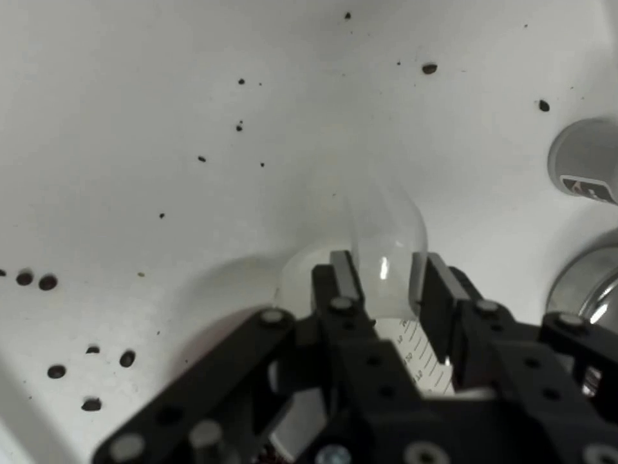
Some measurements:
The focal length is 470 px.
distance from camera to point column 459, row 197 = 30 centimeters
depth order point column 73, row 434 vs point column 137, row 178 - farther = Point column 73, row 434
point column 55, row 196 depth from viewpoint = 27 centimeters
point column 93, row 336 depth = 30 centimeters
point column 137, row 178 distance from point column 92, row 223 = 4 centimeters
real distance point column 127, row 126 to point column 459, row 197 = 20 centimeters
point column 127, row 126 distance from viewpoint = 27 centimeters
